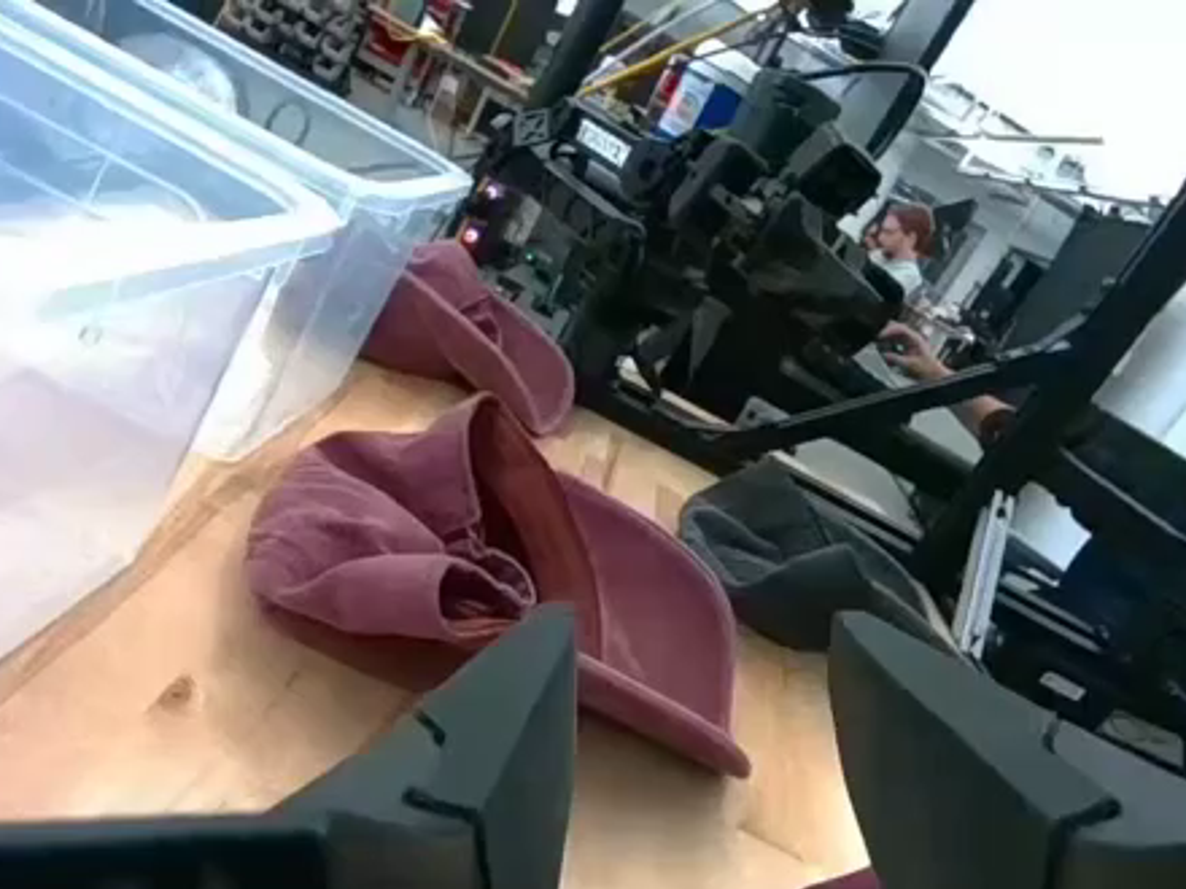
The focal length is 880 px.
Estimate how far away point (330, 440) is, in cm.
41.4
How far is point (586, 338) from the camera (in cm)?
72.7
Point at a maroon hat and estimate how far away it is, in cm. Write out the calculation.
Pixel: (427, 534)
Endpoints: (290, 469), (735, 632)
Span in the image = sqrt((735 - 290)^2 + (632 - 469)^2) = 474 px
True span: about 22.1 cm
Distance from the camera = focal length * true span / span in the image = 880 * 22.1 / 474 = 41.0 cm
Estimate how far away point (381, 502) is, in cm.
37.6
